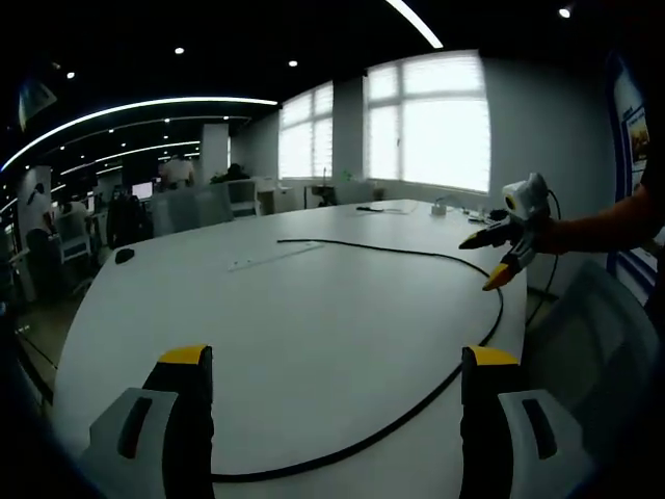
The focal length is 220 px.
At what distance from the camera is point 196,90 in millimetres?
2802

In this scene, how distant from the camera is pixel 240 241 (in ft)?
2.29

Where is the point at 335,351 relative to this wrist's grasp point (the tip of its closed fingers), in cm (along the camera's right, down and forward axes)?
(-0.5, 7.0, 14.8)

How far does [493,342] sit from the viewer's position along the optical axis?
0.821 ft

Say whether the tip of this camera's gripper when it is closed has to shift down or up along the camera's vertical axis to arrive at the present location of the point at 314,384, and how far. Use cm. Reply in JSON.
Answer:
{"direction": "down", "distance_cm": 8.8}

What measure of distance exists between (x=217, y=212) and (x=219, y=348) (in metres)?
0.95

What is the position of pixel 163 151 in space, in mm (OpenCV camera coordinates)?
(-5311, -3092, 4669)

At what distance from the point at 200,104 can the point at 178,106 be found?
0.58 metres

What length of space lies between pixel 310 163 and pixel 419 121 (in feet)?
7.34

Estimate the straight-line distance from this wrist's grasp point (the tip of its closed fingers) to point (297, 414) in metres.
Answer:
0.12

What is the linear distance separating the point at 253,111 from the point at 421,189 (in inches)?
194.00

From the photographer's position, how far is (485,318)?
30.8 centimetres

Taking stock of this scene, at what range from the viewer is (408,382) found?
0.21m

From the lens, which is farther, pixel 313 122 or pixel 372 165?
pixel 313 122

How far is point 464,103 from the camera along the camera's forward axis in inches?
70.47

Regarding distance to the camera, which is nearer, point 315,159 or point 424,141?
point 424,141

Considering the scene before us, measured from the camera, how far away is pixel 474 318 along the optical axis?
0.31 metres

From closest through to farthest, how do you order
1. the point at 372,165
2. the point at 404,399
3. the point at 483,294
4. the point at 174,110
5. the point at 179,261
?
the point at 404,399, the point at 483,294, the point at 179,261, the point at 372,165, the point at 174,110

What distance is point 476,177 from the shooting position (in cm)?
200.6

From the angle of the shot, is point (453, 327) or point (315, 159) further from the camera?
point (315, 159)

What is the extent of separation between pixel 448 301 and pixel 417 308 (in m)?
0.07

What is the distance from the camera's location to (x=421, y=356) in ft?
0.82

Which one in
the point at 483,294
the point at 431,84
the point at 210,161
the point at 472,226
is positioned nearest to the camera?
the point at 483,294

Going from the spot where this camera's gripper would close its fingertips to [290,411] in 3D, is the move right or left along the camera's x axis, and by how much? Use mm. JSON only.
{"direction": "left", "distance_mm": 50}

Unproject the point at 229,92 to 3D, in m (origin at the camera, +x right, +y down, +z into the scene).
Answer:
(-2.262, -3.366, 3.315)

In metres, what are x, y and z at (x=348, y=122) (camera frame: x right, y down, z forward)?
(0.186, -2.013, 2.995)

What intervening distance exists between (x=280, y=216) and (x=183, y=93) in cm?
428.6
